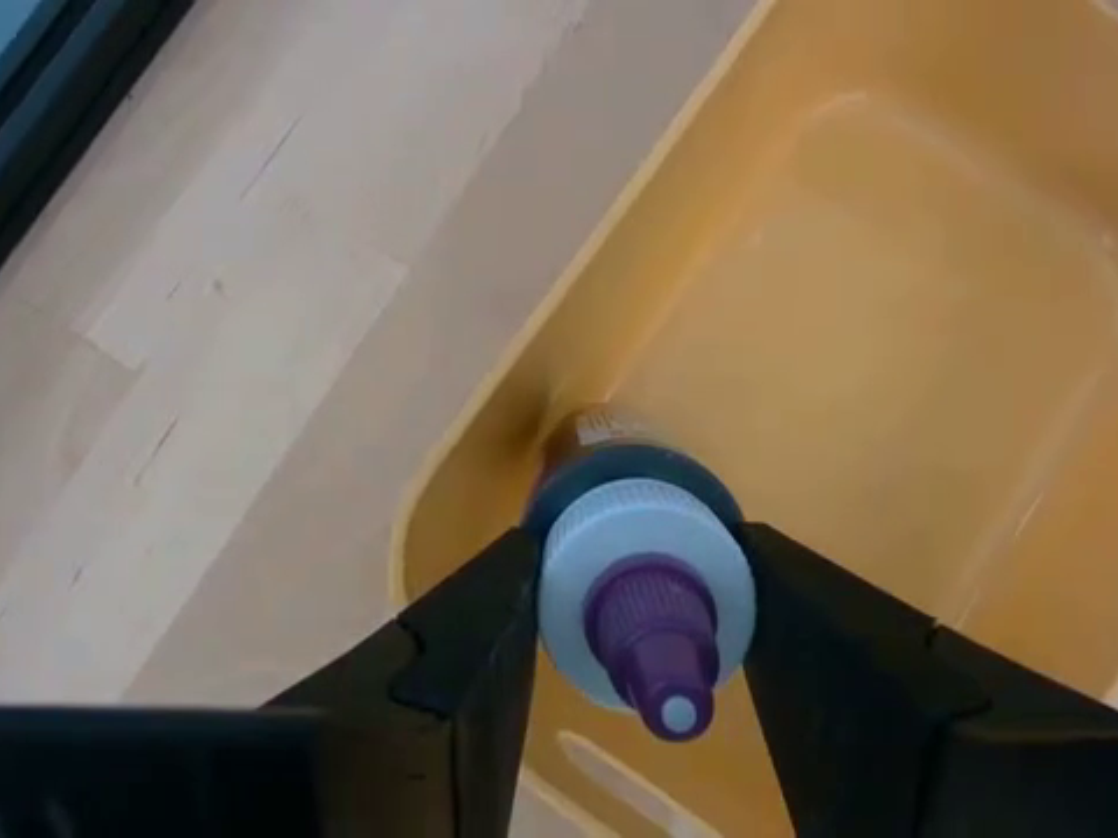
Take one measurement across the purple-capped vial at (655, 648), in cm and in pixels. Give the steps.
Real span ≈ 1.4 cm
Opposite edges: (590, 648), (716, 648)
Apparent span = 716 − 590 = 126 px
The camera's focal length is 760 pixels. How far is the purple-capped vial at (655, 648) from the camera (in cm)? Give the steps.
Distance = focal length × real span ÷ apparent span = 760 × 1.4 ÷ 126 = 8.4 cm
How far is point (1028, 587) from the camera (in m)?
0.193
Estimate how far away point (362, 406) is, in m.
0.209
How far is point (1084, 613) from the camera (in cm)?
17.4
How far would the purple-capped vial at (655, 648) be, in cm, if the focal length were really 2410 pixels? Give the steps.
Distance = focal length × real span ÷ apparent span = 2410 × 1.4 ÷ 126 = 26.8 cm
